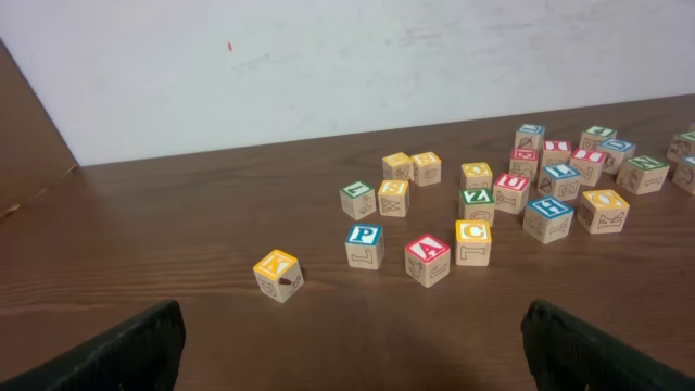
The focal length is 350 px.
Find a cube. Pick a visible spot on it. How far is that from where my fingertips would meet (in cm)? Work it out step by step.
Where the fingertips would meet: pixel (346, 320), depth ≈ 9.5 cm
Cube: pixel (429, 259), depth ≈ 29.6 cm
Ahead = object depth − fingertip depth = 29.6 − 9.5 = 20.1 cm
Right of the fingertips ≈ 6.8 cm
Down from the fingertips ≈ 1.9 cm
Straight-line distance = √(ahead² + right² + down²) = √(20.1² + 6.8² + 1.9²) = 21.3 cm
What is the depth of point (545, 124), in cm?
55.3
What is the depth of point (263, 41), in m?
0.54
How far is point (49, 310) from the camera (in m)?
0.35
